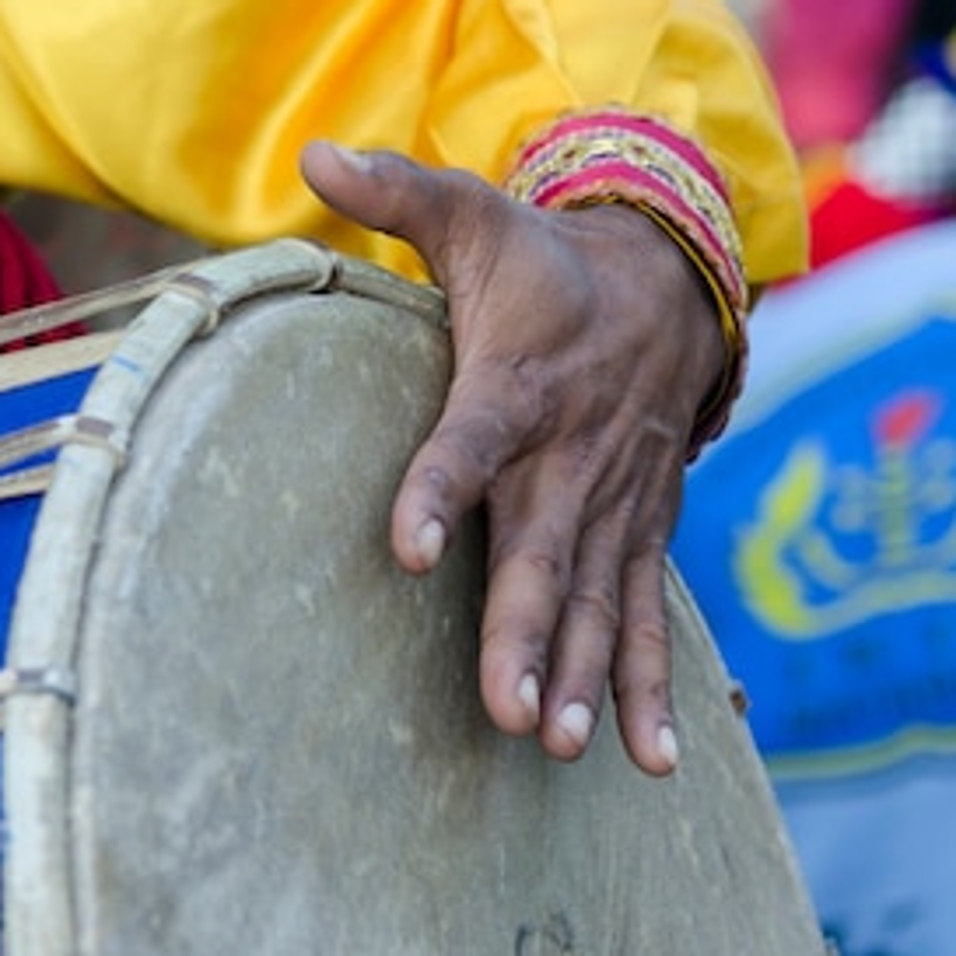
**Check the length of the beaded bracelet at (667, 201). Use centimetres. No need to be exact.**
9 centimetres

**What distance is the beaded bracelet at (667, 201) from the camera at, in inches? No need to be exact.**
51 inches

